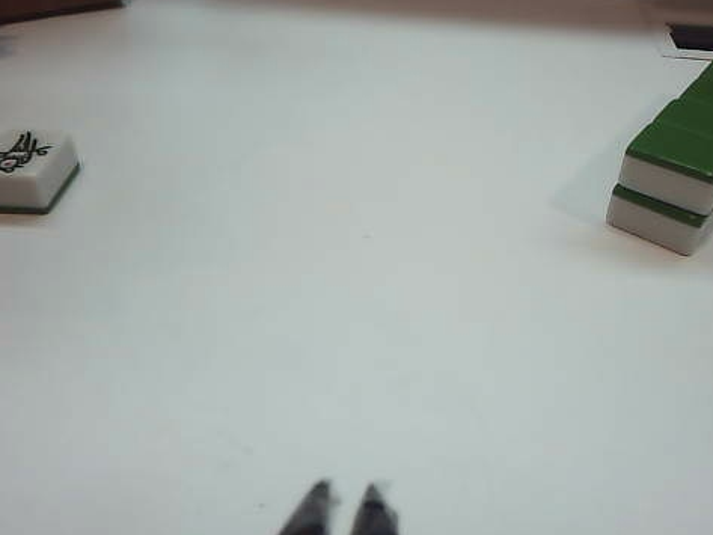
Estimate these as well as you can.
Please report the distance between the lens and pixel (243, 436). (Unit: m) about 0.245 m
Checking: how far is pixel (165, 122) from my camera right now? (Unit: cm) about 41.6 cm
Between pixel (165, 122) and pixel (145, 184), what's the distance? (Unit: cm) about 6.6 cm
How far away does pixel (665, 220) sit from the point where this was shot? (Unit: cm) about 31.3 cm
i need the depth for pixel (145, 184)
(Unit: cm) about 36.6 cm
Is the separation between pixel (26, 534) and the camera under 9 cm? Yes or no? no
